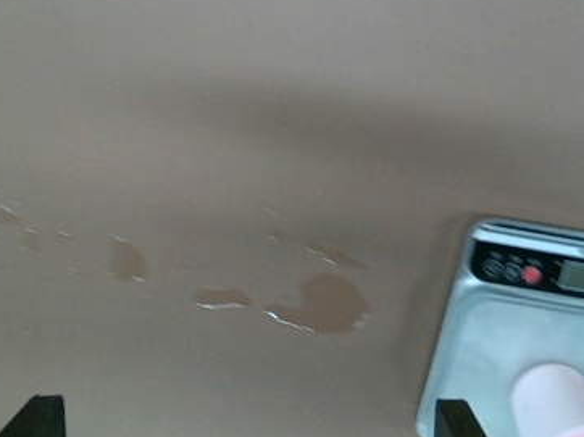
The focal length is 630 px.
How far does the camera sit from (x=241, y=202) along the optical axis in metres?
0.476

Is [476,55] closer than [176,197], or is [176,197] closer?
[476,55]

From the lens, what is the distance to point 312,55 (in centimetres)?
43.3

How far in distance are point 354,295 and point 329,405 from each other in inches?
4.17

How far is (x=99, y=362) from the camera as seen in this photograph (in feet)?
1.754

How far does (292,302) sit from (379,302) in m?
0.069

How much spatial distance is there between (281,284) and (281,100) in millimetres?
147

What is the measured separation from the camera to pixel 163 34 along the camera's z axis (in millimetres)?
432

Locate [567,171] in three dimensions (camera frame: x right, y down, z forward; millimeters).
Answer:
(202, -35, 456)

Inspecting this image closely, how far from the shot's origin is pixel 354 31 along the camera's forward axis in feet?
1.394

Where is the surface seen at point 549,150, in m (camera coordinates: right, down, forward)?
(0.187, -0.049, 0.450)

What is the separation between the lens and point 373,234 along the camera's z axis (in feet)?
1.578

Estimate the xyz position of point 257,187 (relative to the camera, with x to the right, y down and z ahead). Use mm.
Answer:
(-26, -24, 471)

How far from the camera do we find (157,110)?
45.2 centimetres

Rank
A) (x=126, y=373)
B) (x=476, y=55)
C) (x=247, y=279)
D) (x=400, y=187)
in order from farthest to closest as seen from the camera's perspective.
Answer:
(x=126, y=373) > (x=247, y=279) > (x=400, y=187) > (x=476, y=55)

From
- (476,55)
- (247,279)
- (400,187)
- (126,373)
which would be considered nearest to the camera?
(476,55)

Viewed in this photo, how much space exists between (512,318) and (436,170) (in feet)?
0.403

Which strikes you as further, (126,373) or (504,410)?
(126,373)

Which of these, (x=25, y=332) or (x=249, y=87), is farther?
(x=25, y=332)

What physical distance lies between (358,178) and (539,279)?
0.154 metres

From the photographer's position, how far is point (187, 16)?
1.398 ft

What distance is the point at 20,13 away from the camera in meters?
0.430

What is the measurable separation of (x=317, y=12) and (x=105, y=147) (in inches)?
7.28
